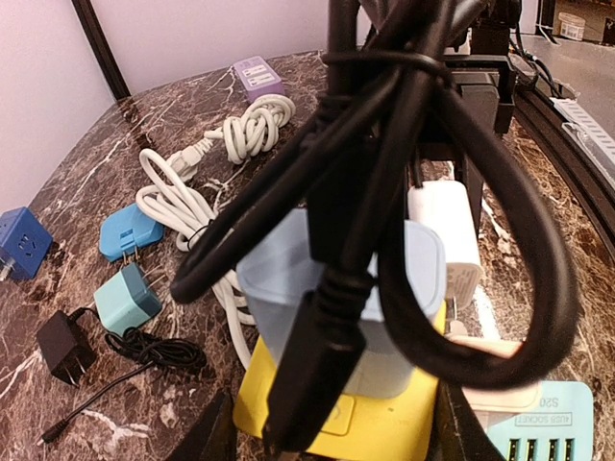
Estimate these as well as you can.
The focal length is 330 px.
[request] Say the depth of the surface at (x=209, y=124).
(A) 42.4 cm
(B) 19.8 cm
(C) 90.8 cm
[reply] (A) 42.4 cm
[request] Tell me which of the surface at (x=219, y=417) and the surface at (x=297, y=71) sits nearer to the lens.
(A) the surface at (x=219, y=417)
(B) the surface at (x=297, y=71)
[reply] (A) the surface at (x=219, y=417)
[request] Which is further off, the surface at (x=77, y=273) or the surface at (x=454, y=298)?
(A) the surface at (x=77, y=273)
(B) the surface at (x=454, y=298)
[reply] (A) the surface at (x=77, y=273)
[request] The surface at (x=209, y=124) is how far from the surface at (x=231, y=293)?
(A) 59.7 cm
(B) 29.3 cm
[reply] (B) 29.3 cm
